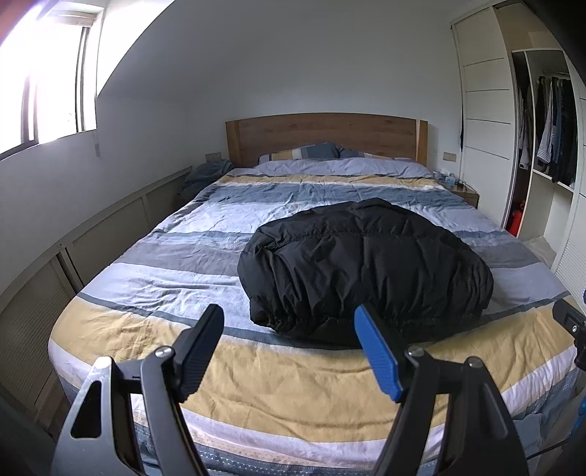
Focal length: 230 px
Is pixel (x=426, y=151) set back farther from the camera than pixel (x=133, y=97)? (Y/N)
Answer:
Y.
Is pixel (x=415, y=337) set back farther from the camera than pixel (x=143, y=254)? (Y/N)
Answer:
N.
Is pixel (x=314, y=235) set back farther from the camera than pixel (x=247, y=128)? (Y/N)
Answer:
N.
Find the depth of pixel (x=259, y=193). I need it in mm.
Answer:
1229
